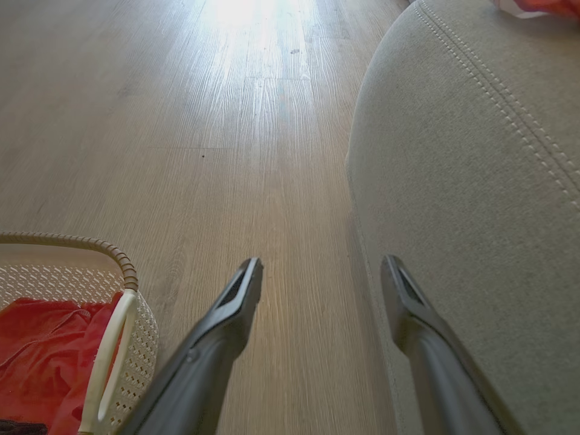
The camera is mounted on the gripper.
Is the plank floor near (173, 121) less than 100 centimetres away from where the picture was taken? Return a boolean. True
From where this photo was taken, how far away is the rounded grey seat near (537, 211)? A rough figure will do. 13 centimetres
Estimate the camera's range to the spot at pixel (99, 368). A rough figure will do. 24 centimetres
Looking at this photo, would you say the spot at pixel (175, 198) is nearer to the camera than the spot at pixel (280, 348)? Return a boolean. False
